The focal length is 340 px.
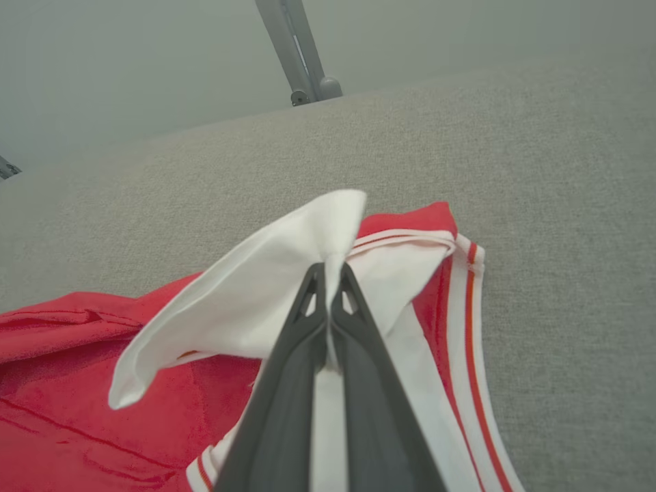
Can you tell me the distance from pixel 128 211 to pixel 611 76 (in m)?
0.44

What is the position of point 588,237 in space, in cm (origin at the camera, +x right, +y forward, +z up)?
(14.3, 18.7, 0.5)

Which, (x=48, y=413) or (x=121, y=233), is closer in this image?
(x=48, y=413)

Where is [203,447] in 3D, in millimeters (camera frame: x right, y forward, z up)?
(-66, 174, -107)

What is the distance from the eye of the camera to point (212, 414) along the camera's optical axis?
0.18 m

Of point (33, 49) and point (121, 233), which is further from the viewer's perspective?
point (33, 49)

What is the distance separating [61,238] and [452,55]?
636 mm

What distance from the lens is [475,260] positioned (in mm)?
192

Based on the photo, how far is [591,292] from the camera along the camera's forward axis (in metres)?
0.17

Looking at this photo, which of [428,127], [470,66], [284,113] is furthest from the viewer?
[470,66]

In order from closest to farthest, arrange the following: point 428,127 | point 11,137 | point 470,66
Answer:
point 428,127
point 470,66
point 11,137

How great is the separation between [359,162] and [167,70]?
0.60m

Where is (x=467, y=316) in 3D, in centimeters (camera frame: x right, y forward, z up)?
(7.2, 17.7, -3.6)

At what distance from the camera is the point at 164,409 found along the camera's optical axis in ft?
0.62

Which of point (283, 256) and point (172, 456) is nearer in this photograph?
point (283, 256)

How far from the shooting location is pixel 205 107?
0.72m

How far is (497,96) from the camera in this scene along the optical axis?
0.940ft

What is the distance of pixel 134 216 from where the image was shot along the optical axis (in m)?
0.32

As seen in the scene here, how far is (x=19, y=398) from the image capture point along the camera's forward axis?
0.22m

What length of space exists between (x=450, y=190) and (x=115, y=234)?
0.960ft

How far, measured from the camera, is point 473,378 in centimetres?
16.0

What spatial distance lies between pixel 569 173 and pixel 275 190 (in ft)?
0.68

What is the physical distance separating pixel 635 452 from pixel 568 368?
0.123 ft
